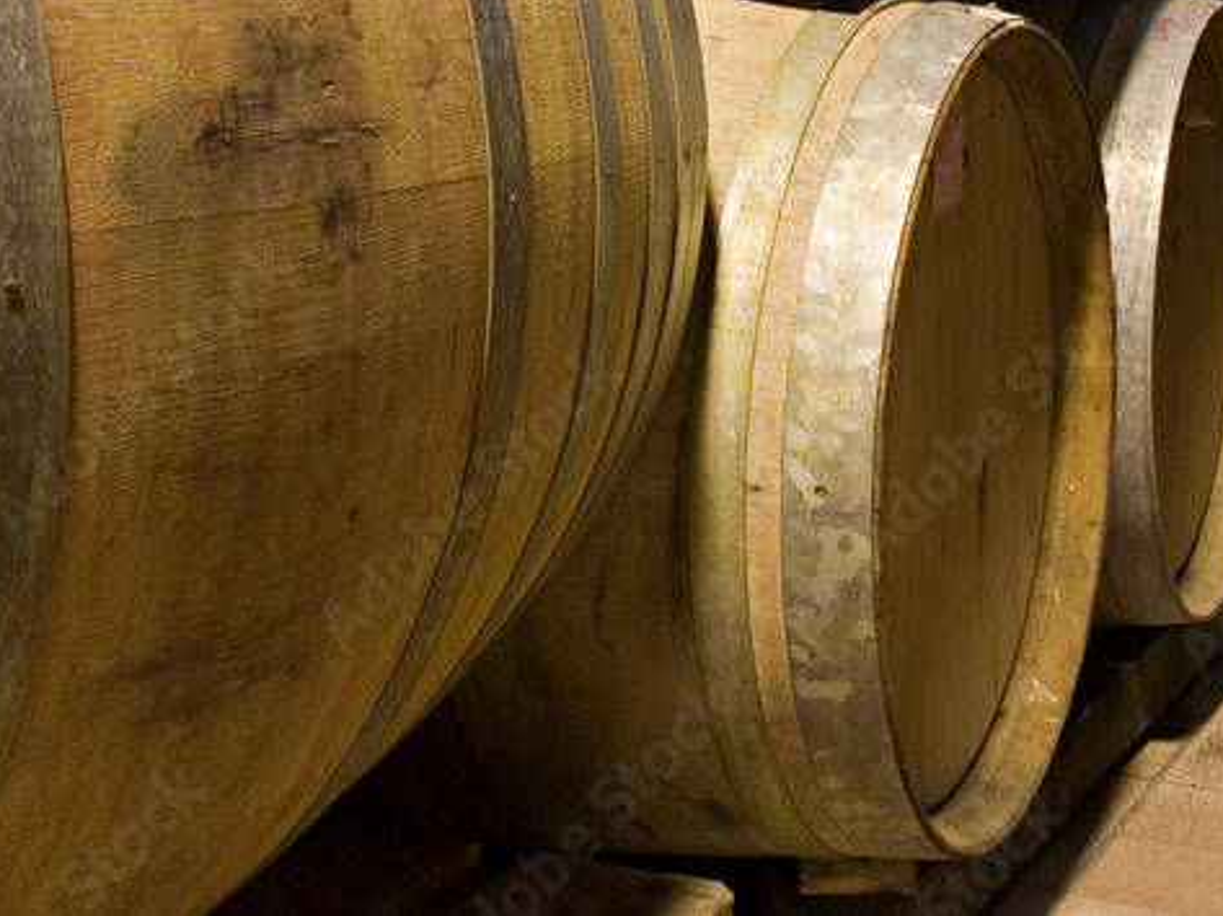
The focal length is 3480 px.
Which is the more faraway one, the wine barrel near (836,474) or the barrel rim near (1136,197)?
the barrel rim
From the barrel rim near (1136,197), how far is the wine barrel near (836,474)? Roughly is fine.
28 inches
